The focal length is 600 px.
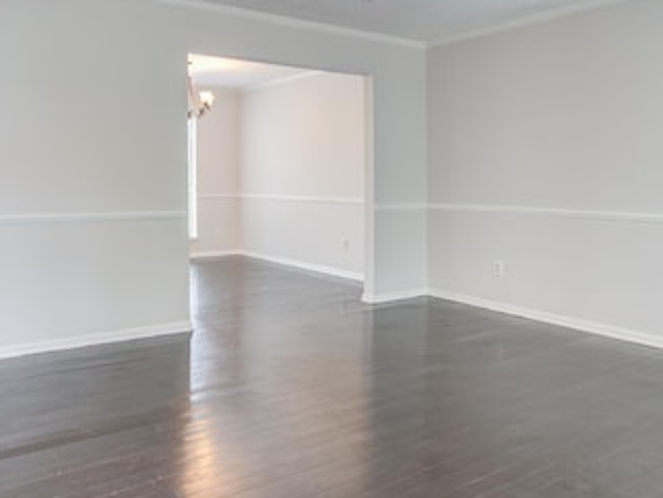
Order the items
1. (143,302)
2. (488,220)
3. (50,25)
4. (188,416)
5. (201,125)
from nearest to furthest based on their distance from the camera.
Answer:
1. (188,416)
2. (50,25)
3. (143,302)
4. (488,220)
5. (201,125)

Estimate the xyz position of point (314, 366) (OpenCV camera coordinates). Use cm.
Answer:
(-12, 70, 379)

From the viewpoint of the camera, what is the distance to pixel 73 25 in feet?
12.0

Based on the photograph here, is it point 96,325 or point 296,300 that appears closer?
point 96,325

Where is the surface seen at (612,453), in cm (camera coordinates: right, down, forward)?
(115, 84, 284)

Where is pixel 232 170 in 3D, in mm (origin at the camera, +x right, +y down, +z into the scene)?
(-1474, -1156, 8585)

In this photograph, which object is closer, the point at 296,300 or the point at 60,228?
the point at 60,228

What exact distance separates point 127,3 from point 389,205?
2.93 meters

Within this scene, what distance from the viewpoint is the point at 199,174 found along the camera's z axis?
27.2ft

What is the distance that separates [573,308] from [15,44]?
445 centimetres

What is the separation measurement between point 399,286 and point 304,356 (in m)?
2.03

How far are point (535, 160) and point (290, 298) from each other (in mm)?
2463

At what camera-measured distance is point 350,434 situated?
2.87m

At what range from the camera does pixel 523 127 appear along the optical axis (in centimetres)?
513

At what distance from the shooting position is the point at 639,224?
4528 mm

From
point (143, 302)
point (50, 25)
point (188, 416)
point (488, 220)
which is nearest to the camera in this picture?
point (188, 416)

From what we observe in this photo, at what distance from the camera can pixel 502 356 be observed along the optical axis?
4.15 metres

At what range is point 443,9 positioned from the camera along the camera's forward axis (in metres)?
4.59

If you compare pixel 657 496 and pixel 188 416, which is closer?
pixel 657 496

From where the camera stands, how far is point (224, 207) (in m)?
8.56

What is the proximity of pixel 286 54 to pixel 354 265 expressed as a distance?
2.89m

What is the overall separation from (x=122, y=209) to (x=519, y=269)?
3.28 metres

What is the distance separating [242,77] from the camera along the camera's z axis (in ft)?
24.4
